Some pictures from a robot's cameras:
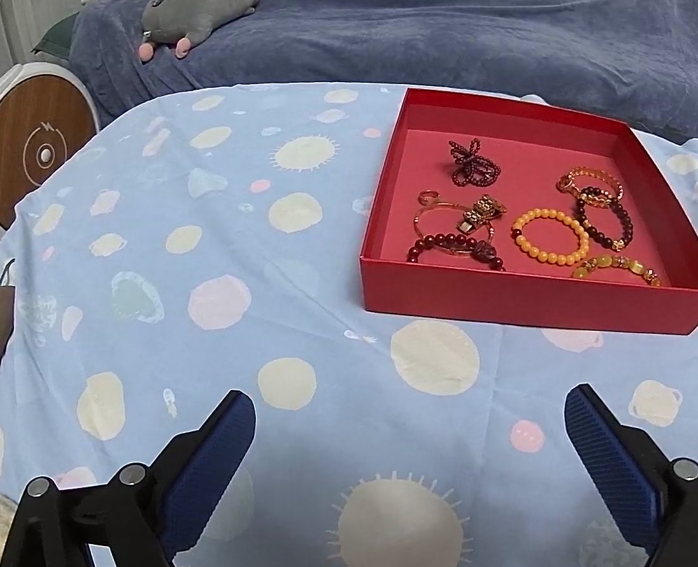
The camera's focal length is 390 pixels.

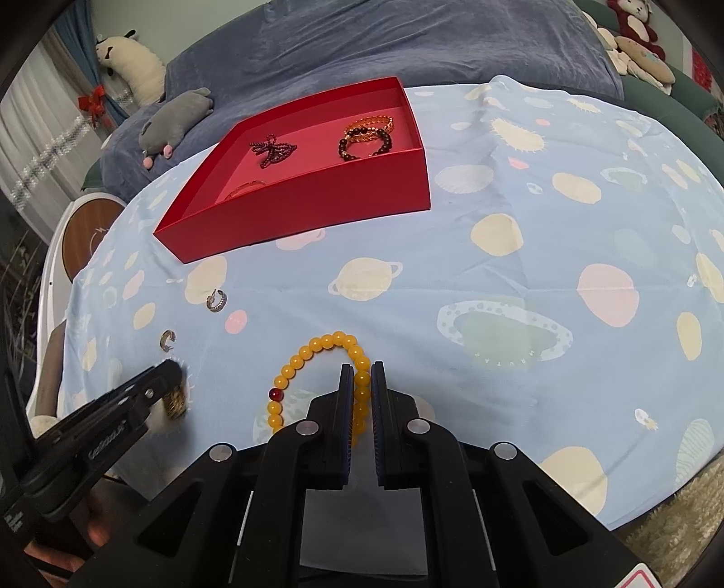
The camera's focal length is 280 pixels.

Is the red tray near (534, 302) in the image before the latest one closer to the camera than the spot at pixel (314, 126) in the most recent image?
yes
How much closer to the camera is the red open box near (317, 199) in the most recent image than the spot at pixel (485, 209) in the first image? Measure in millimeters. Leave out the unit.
98
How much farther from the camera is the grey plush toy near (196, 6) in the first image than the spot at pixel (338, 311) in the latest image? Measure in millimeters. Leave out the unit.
683
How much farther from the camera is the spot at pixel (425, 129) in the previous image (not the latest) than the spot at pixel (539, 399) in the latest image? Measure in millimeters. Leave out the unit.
273
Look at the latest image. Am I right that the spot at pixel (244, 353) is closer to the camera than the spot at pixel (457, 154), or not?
yes
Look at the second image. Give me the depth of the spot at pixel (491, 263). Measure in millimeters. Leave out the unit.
150
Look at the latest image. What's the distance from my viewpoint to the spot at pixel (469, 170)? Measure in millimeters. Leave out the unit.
198
